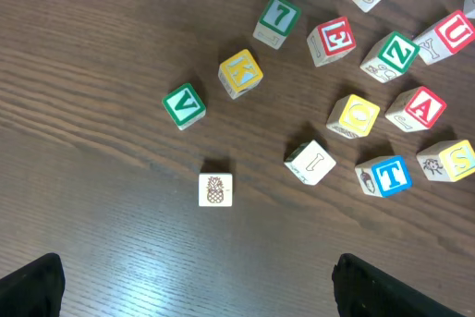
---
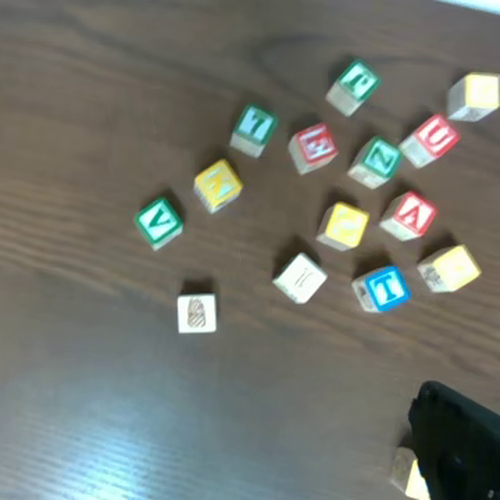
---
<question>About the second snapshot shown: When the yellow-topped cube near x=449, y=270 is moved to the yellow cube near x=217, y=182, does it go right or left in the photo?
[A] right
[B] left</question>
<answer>[B] left</answer>
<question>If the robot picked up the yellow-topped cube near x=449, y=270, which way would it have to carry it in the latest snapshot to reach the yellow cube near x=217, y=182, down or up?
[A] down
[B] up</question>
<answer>[B] up</answer>
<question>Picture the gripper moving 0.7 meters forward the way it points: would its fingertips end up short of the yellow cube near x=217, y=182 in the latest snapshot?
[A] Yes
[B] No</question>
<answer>[B] No</answer>
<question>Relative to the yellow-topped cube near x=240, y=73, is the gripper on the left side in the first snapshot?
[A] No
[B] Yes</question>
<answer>[B] Yes</answer>
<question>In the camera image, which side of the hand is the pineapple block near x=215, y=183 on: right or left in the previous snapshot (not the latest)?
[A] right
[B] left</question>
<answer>[A] right</answer>
